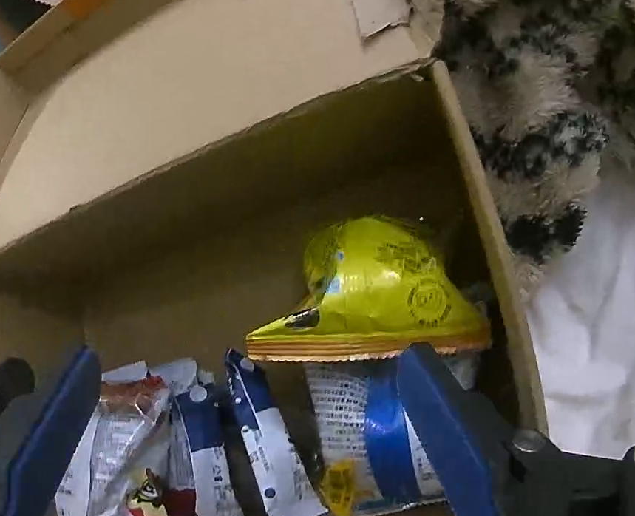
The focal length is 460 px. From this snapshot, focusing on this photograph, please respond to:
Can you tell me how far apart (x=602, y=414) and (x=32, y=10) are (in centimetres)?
95.4

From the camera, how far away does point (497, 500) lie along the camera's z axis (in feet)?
0.219

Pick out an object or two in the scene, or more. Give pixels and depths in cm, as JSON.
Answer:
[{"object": "yellow bag", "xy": [378, 293], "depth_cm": 16.2}]

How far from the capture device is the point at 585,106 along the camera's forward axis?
7.35 inches

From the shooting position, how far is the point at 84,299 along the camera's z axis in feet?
0.987

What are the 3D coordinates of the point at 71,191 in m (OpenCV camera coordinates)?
(-0.110, -0.029, 0.183)

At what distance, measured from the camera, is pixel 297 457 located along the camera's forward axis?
18.3cm

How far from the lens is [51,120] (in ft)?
0.796

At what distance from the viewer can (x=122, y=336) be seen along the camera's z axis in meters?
0.288

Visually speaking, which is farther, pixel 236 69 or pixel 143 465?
pixel 143 465

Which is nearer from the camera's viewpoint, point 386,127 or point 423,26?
point 423,26

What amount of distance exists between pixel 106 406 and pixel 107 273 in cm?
10.3

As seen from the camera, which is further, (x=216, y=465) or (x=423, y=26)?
(x=216, y=465)

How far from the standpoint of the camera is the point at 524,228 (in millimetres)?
205

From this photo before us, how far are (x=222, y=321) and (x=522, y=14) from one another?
0.233m

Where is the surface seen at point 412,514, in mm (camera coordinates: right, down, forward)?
(51, 126, 196)

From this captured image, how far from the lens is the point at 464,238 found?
21.8cm

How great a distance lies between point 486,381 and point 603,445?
75mm
